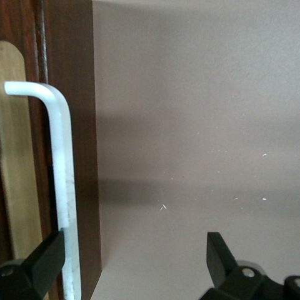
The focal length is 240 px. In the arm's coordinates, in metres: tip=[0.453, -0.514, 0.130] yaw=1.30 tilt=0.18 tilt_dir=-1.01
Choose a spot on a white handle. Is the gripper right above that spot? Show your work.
White handle: pixel (65, 207)
Spot straight below the gripper: (155, 179)
Offset right in the picture ≈ -0.038 m
Offset up in the picture ≈ 0.034 m (as if seen from straight overhead; perspective puts the point's pixel below the landing spot)
Picture right, in the arm's axes = (cos(yaw), sin(yaw)) = (cos(1.30), sin(1.30)) = (0.267, 0.964)
Picture up, in the arm's axes = (-sin(yaw), cos(yaw)) = (-0.964, 0.267)
Move = offset right × picture right + offset up × picture up = -0.038 × (0.267, 0.964) + 0.034 × (-0.964, 0.267) = (-0.043, -0.028) m
Goal = tip + move = (0.453, -0.514) + (-0.043, -0.028) = (0.410, -0.542) m
Length of the move = √((-0.043)² + (-0.028)²) = 0.051 m
Lined up (within 0.02 m)? 0.051 ≥ 0.02, so no
